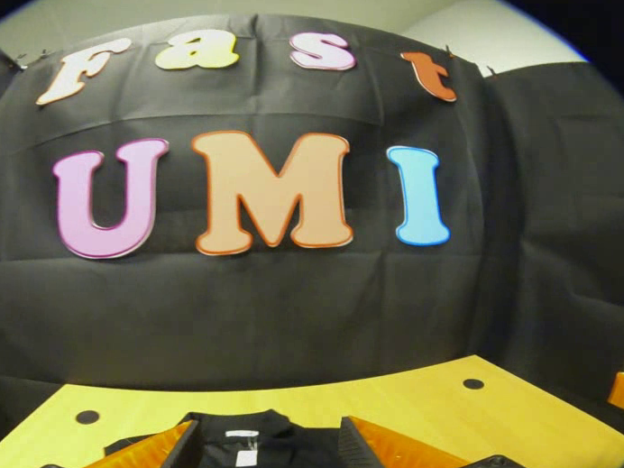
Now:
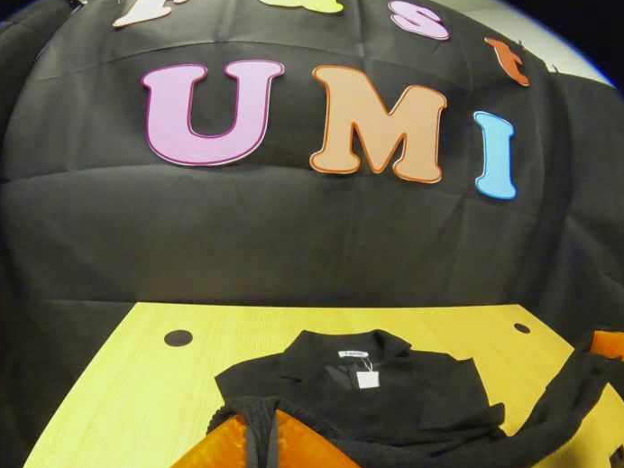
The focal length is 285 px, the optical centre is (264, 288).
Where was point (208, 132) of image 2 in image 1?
[106, 223]
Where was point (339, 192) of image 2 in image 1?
[235, 273]
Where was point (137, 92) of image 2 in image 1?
[50, 182]
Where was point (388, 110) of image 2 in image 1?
[277, 171]
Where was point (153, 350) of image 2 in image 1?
[63, 426]
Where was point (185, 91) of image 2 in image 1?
[85, 180]
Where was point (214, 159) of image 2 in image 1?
[112, 251]
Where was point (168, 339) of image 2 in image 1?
[78, 417]
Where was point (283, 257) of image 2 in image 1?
[186, 343]
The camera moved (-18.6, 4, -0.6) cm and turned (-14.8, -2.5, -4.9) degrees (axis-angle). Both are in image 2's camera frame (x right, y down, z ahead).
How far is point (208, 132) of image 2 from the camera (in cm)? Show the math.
Same point in image 1: (106, 223)
Lens distortion: too large to triangulate
Depth ≈ 49.6 cm
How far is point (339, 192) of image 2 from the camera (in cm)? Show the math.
Same point in image 1: (235, 273)
Lens distortion: too large to triangulate
Depth ≈ 55.0 cm
